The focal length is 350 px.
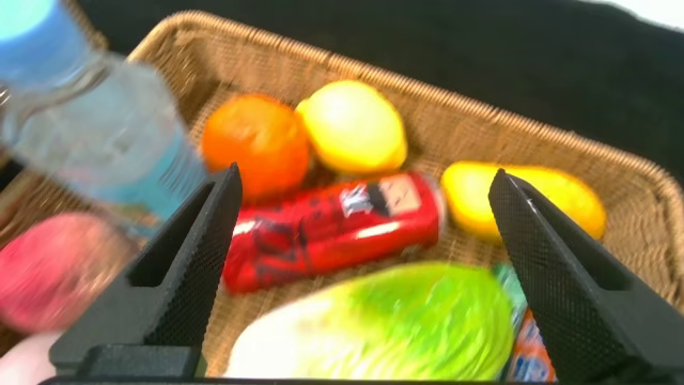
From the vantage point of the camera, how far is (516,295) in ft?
0.76

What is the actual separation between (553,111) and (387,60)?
0.602 ft

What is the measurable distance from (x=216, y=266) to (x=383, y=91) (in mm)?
209

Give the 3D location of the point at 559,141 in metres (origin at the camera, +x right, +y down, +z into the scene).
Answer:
(0.165, -0.041, 0.258)

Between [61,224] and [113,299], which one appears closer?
[113,299]

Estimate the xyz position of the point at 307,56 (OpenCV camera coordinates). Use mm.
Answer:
(-25, -109, 269)

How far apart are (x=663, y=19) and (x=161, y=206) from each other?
0.66 meters

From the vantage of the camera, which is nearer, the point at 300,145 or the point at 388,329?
the point at 388,329

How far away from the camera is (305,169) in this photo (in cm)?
25.0

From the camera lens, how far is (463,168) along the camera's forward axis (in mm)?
263

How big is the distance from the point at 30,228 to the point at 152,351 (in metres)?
0.21

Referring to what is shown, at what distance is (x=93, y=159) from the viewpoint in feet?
0.46

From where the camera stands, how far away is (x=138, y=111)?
0.14 metres

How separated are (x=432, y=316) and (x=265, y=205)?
124 millimetres

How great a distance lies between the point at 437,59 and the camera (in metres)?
0.38

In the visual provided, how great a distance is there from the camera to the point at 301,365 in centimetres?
18.0

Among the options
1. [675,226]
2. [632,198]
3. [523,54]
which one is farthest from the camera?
[523,54]

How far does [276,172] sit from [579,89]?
36.3 cm

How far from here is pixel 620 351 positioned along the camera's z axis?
0.220 feet

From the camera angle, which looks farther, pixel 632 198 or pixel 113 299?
pixel 632 198

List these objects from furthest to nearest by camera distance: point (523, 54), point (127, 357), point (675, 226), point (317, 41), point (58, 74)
point (523, 54) → point (317, 41) → point (675, 226) → point (58, 74) → point (127, 357)

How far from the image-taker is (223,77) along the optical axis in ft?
1.05

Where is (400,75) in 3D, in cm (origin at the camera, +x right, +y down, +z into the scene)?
(6.3, -12.7, 36.3)
